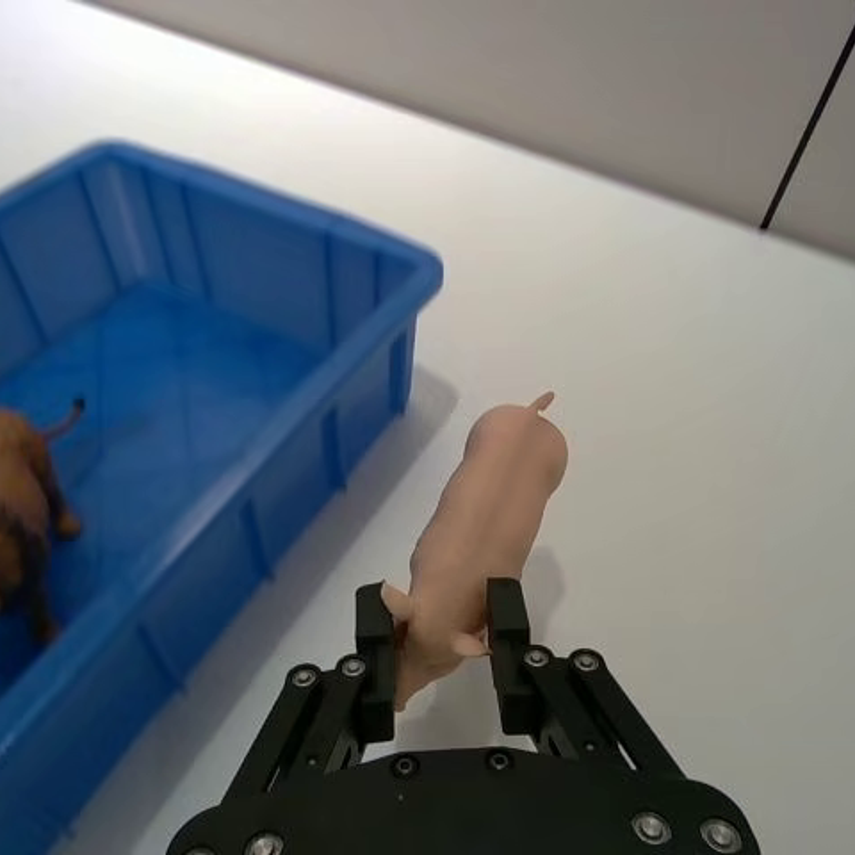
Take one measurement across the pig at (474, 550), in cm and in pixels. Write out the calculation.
True size: about 2.7 cm
Edge pixels: (425, 529), (521, 571)
Size in pixels = sqrt((521 - 425)^2 + (571 - 529)^2) = 105 px
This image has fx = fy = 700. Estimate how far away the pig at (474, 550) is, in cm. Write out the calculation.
Distance = focal length * true size / size in pixels = 700 * 2.7 / 105 = 18.0 cm
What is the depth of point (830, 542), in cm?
28.0
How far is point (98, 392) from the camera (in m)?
0.31
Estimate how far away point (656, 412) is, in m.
0.33
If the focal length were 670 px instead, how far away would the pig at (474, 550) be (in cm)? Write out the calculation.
Distance = focal length * true size / size in pixels = 670 * 2.7 / 105 = 17.2 cm
